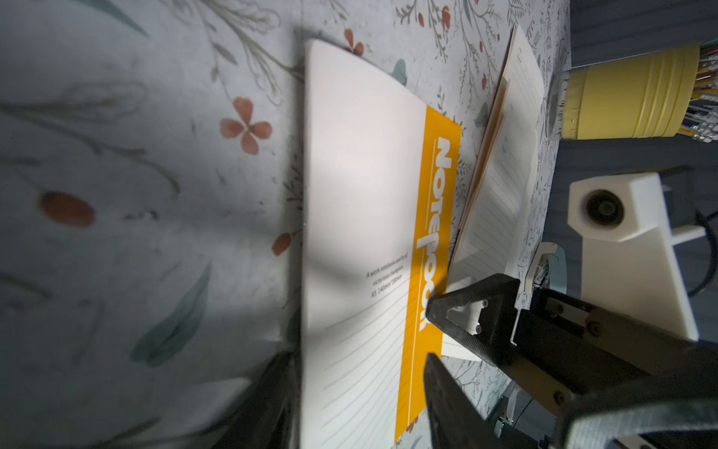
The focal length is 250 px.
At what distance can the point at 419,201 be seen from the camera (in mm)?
148

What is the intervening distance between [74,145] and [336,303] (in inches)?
3.36

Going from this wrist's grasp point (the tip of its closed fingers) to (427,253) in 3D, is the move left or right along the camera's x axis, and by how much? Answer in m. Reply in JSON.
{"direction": "right", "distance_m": 0.045}

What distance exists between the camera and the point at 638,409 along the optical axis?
0.089m

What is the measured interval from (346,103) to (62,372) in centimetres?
10.1

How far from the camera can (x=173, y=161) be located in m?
0.062

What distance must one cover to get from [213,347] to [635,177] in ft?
0.620

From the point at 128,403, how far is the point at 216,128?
0.068 meters

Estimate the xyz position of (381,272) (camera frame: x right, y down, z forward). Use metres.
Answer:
(0.012, 0.023, 0.127)

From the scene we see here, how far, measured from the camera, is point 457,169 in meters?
0.189

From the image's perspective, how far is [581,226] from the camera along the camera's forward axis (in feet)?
0.475

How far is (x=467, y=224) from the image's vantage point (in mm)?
209

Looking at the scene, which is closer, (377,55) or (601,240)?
(377,55)

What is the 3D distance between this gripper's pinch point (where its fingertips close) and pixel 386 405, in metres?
0.076

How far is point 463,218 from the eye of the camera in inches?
8.19

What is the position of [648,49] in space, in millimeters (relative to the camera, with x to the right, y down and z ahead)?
(659, -373, 571)

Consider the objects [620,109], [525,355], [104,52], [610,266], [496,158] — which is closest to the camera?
[104,52]

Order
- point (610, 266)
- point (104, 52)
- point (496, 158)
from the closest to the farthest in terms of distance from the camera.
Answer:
1. point (104, 52)
2. point (610, 266)
3. point (496, 158)

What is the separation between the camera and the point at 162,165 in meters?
0.060

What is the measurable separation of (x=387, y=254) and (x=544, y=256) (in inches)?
23.24

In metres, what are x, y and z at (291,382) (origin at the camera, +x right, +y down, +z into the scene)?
(-0.025, 0.055, 0.093)

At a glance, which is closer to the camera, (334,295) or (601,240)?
(334,295)

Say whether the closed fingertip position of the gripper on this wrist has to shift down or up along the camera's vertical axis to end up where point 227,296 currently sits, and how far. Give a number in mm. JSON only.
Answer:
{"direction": "up", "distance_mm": 30}

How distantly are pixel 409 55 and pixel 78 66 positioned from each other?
122 millimetres

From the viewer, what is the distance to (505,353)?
188mm

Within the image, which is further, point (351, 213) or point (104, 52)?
point (351, 213)

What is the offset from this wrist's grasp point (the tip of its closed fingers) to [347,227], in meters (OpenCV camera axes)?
(-0.005, -0.049, 0.008)
